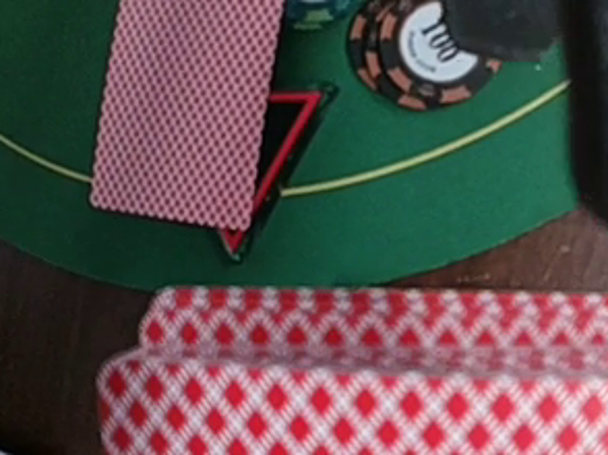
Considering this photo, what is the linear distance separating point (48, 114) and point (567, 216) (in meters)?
0.199

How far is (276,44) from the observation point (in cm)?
23.7

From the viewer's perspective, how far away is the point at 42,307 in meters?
0.271

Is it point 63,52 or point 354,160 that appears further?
point 63,52

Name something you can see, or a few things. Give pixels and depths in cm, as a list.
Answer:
- black-red triangle [271,162]: 23.0 cm

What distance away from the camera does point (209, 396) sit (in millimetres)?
61

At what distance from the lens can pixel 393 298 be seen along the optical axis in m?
0.070

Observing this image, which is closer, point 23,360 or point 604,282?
point 604,282

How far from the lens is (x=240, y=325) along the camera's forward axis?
0.071 meters

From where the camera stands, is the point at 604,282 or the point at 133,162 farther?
the point at 133,162

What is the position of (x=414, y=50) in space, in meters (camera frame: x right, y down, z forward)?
(0.035, -0.057, 0.216)

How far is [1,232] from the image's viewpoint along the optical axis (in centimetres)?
27.3

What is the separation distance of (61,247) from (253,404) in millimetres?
224

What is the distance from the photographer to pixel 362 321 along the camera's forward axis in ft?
0.227

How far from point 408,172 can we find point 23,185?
154 mm

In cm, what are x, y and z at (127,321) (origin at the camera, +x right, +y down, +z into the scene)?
(-6.8, 3.5, 26.1)

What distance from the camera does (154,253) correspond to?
25.4 cm

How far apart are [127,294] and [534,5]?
202 mm
